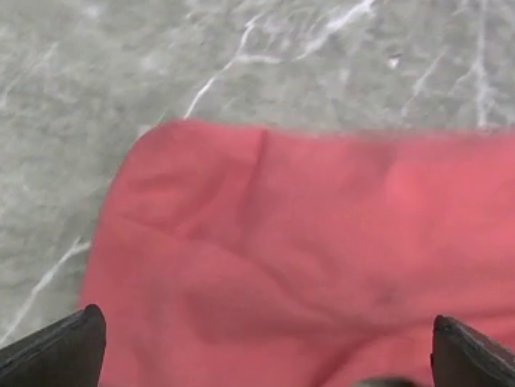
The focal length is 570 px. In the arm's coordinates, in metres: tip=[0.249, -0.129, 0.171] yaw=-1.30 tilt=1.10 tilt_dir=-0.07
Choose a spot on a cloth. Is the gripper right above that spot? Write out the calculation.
Cloth: pixel (272, 269)
Where the gripper would land: (100, 323)
Gap right in the picture ~ 0.074 m
Gap up in the picture ~ 0.029 m
Picture right, in the arm's axes = (cos(yaw), sin(yaw)) = (cos(-1.30), sin(-1.30)) = (0.267, -0.964)
Picture up, in the arm's axes = (-sin(yaw), cos(yaw)) = (0.964, 0.267)
Move = gap right * picture right + gap up * picture up = 0.074 * (0.267, -0.964) + 0.029 * (0.964, 0.267) = (0.048, -0.064) m
New position = tip + move = (0.249, -0.129) + (0.048, -0.064) = (0.297, -0.193) m
Distance to move = sqrt(0.048**2 + (-0.064)**2) = 0.080 m
Lined up (within 0.02 m)? 0.080 >= 0.02, so no
